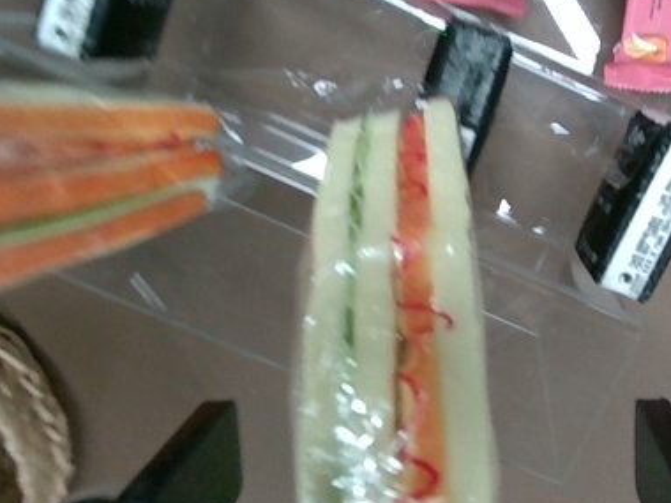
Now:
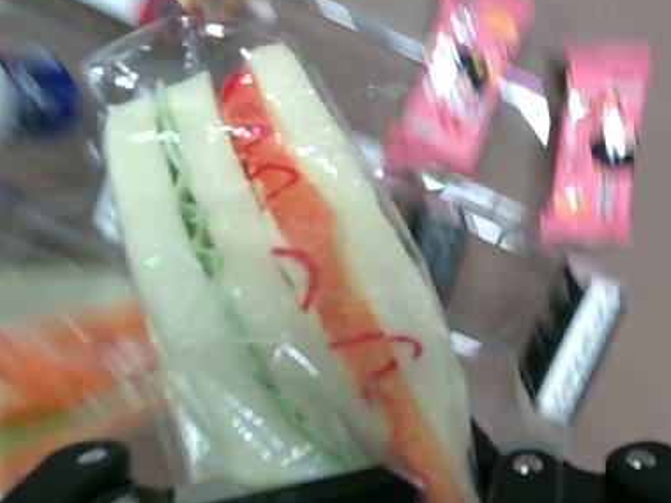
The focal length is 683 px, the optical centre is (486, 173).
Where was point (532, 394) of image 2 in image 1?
[594, 274]
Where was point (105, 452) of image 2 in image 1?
on the gripper
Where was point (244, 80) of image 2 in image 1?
moved
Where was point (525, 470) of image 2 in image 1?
on the gripper
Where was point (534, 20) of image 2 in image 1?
out of view
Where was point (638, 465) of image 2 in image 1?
on the gripper
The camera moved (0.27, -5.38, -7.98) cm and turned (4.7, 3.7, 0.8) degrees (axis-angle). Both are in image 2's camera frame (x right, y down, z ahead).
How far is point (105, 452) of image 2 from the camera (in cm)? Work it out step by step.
Same point in image 1: it moves with the camera, so can't triangulate
Depth by eye ≈ 10.3 cm
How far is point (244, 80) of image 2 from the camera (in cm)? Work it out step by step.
Same point in image 1: it moved, so can't triangulate
Depth by eye ≈ 14.2 cm
